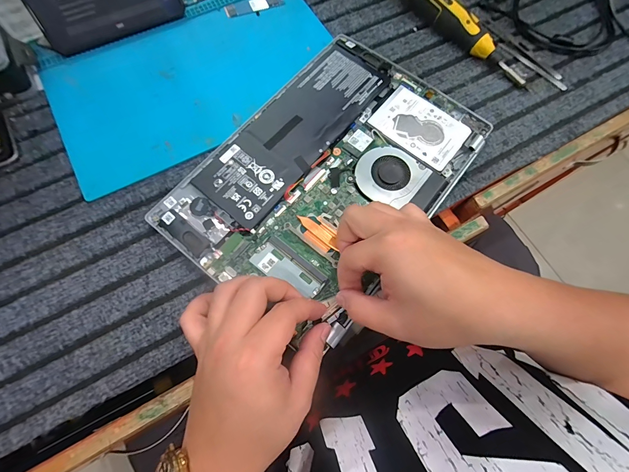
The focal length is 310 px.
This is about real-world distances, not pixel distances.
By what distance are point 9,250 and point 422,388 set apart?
1.417 feet

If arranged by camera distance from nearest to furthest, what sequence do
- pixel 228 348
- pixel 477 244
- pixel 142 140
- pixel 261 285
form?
1. pixel 228 348
2. pixel 261 285
3. pixel 142 140
4. pixel 477 244

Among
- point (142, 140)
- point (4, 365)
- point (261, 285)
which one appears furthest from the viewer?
point (142, 140)

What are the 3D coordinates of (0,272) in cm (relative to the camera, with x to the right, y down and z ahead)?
(-30.3, 3.5, 29.7)

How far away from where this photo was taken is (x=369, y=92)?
357 mm

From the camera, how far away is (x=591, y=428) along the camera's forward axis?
0.21 m

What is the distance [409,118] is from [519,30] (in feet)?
0.75

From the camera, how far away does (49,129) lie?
0.35 metres

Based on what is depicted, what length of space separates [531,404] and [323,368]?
0.26 meters

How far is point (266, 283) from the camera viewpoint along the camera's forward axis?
0.24m

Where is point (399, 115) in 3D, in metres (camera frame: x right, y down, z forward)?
(0.096, -0.137, 0.350)

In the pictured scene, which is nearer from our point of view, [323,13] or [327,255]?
[327,255]

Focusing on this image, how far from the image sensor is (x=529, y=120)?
375 millimetres

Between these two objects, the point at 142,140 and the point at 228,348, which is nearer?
the point at 228,348

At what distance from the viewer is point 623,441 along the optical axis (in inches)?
7.78

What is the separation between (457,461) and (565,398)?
0.306 ft

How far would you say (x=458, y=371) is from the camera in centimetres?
30.9

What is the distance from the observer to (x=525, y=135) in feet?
1.20

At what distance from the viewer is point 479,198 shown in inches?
13.54

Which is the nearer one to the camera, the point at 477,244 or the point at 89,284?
the point at 89,284

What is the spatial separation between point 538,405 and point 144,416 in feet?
1.07

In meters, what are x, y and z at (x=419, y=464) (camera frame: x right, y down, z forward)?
(0.085, 0.186, 0.250)

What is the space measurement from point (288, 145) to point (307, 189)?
5.5cm
